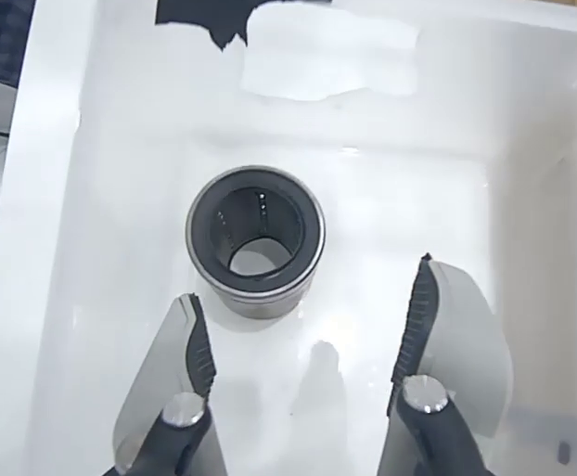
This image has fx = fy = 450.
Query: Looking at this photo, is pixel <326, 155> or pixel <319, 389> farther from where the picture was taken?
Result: pixel <326, 155>
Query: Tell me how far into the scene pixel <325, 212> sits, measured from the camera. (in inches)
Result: 9.5 inches
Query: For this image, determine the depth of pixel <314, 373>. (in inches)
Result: 8.5 inches
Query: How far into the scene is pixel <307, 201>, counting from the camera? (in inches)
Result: 6.7 inches
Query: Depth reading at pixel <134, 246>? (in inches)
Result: 8.2 inches
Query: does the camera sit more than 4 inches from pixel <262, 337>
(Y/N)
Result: Y
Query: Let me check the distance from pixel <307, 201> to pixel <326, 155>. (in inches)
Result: 3.4 inches
